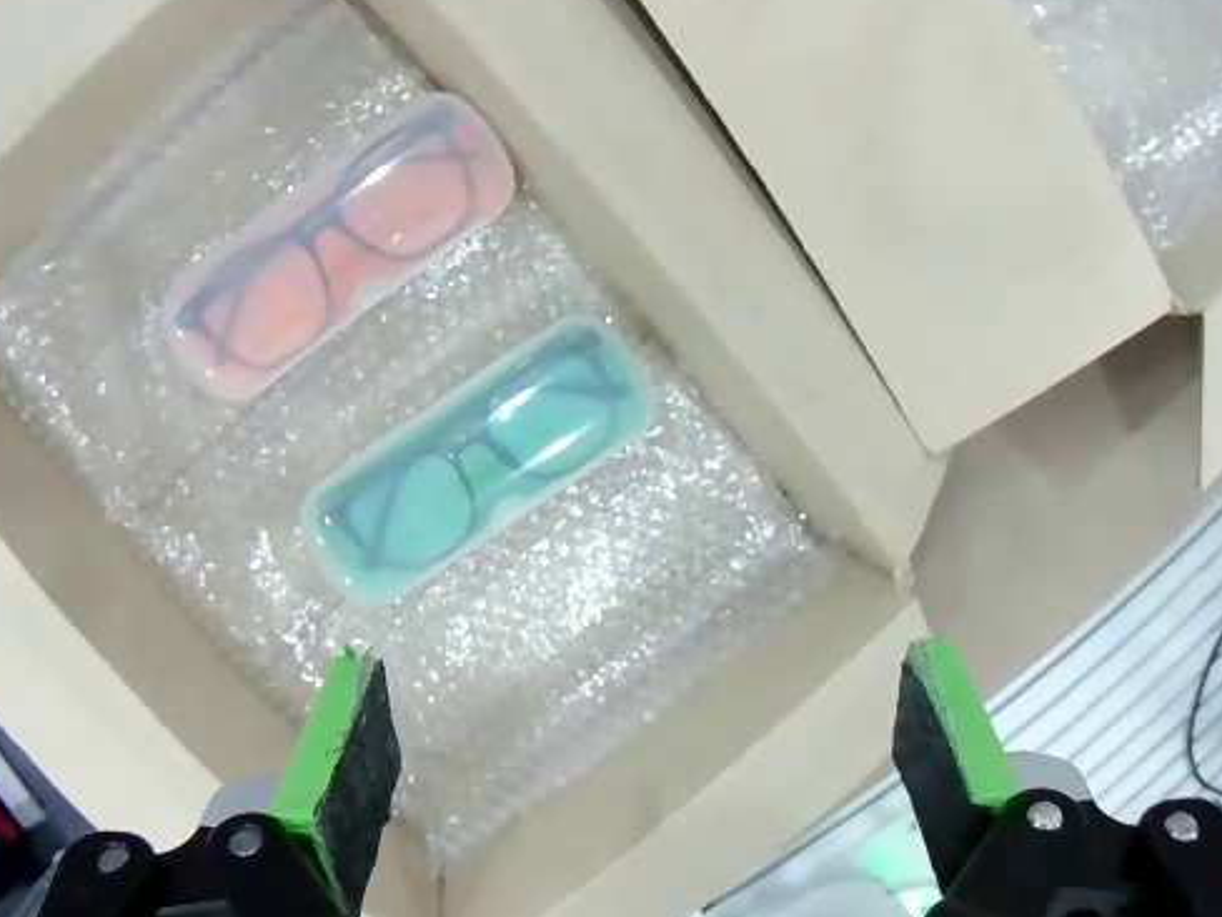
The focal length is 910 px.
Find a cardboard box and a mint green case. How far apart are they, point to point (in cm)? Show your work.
Cardboard box: pixel (937, 254), depth ≈ 33.0 cm
Mint green case: pixel (547, 412), depth ≈ 38.3 cm
Gap in the image plane ≈ 16.4 cm
Depth gap = 38.3 - 33.0 = 5.3 cm
Total distance = √(gap in the image plane² + depth gap²) = √(16.4² + 5.3²) = 17.2 cm
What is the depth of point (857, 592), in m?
0.36
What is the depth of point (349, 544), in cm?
38.3
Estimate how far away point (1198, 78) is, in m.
0.43
